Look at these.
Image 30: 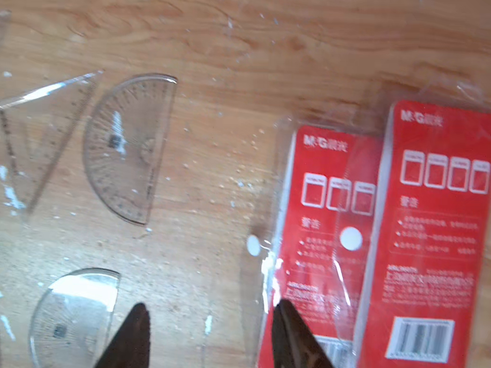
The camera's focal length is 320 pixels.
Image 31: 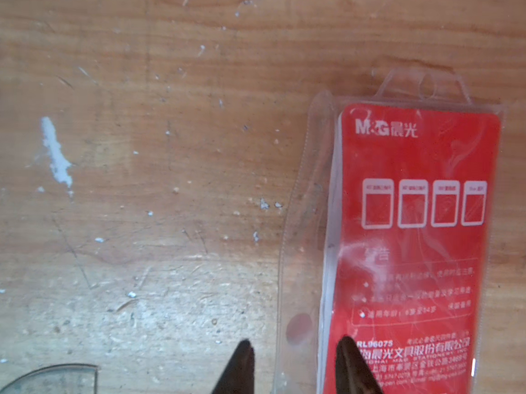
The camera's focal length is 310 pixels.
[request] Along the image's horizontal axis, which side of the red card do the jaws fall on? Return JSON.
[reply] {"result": "left"}
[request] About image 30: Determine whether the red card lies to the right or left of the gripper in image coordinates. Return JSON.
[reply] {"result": "right"}
